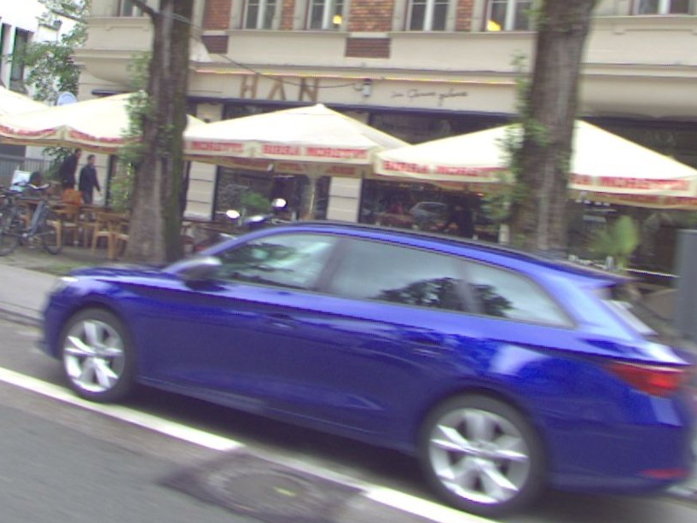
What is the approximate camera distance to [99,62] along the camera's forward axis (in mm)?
20106

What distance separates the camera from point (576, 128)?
9.49 m

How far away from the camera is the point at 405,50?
59.3 feet

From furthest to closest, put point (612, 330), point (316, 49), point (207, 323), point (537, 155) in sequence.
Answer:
point (316, 49), point (537, 155), point (207, 323), point (612, 330)

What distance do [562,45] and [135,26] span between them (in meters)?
13.2

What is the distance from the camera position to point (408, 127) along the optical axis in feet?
70.8

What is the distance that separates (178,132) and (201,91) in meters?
8.63

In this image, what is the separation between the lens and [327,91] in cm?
1888

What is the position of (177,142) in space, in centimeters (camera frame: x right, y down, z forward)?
(-252, -167, 1211)

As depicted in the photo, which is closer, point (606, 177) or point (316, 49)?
point (606, 177)

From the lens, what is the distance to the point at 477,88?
687 inches

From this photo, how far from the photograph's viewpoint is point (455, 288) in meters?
5.00

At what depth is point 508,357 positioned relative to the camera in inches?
185

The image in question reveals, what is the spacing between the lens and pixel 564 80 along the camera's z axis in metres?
9.32

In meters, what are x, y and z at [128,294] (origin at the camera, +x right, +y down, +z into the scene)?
(-1.50, 0.22, 5.61)

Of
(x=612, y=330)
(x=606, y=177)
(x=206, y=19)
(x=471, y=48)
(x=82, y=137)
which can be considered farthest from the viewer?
(x=206, y=19)

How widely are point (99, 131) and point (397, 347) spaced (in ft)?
33.9

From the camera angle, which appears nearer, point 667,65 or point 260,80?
point 667,65

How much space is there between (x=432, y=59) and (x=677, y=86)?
16.7 ft

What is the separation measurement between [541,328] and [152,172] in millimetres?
8419

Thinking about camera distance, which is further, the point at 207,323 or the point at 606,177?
the point at 606,177

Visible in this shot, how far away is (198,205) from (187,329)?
15.4 meters

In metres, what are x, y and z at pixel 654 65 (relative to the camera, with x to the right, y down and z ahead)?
(5.11, -3.20, 14.61)
